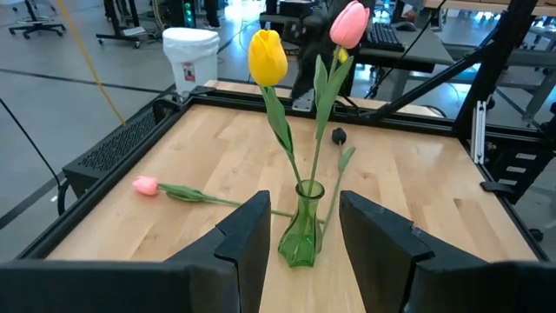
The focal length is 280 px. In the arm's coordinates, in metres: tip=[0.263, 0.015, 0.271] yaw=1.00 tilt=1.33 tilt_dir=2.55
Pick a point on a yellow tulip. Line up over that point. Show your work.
Yellow tulip: pixel (267, 59)
Where the gripper would land: below the picture
Offset right in the picture ≈ -0.021 m
Offset up in the picture ≈ 0.144 m
Picture right, in the arm's axes = (cos(yaw), sin(yaw)) = (cos(1.00), sin(1.00)) = (0.540, 0.841)
Picture up, in the arm's axes = (-sin(yaw), cos(yaw)) = (-0.841, 0.540)
Move = offset right · picture right + offset up · picture up = -0.021 · (0.540, 0.841) + 0.144 · (-0.841, 0.540) = (-0.132, 0.060) m
New position = tip + move = (0.263, 0.015) + (-0.132, 0.060) = (0.131, 0.075) m
Length of the move = √((-0.132)² + 0.060²) = 0.145 m
Lined up before moving (within 0.02 m)? 0.145 ≥ 0.02, so no
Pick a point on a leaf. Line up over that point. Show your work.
Leaf: pixel (339, 76)
Where the gripper would land: below the picture
Offset right in the picture ≈ 0.055 m
Offset up in the picture ≈ 0.222 m
Picture right, in the arm's axes = (cos(yaw), sin(yaw)) = (cos(1.00), sin(1.00)) = (0.540, 0.841)
Picture up, in the arm's axes = (-sin(yaw), cos(yaw)) = (-0.841, 0.540)
Move = offset right · picture right + offset up · picture up = 0.055 · (0.540, 0.841) + 0.222 · (-0.841, 0.540) = (-0.157, 0.166) m
New position = tip + move = (0.263, 0.015) + (-0.157, 0.166) = (0.106, 0.181) m
Length of the move = √((-0.157)² + 0.166²) = 0.228 m
Lined up before moving (within 0.02 m)? 0.228 ≥ 0.02, so no
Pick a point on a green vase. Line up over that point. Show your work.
Green vase: pixel (300, 246)
Where the gripper would land: below the picture
Offset right in the picture ≈ 0.032 m
Offset up in the picture ≈ 0.178 m
Picture right, in the arm's axes = (cos(yaw), sin(yaw)) = (cos(1.00), sin(1.00)) = (0.540, 0.841)
Picture up, in the arm's axes = (-sin(yaw), cos(yaw)) = (-0.841, 0.540)
Move = offset right · picture right + offset up · picture up = 0.032 · (0.540, 0.841) + 0.178 · (-0.841, 0.540) = (-0.132, 0.123) m
New position = tip + move = (0.263, 0.015) + (-0.132, 0.123) = (0.131, 0.138) m
Length of the move = √((-0.132)² + 0.123²) = 0.180 m
Lined up before moving (within 0.02 m)? 0.180 ≥ 0.02, so no
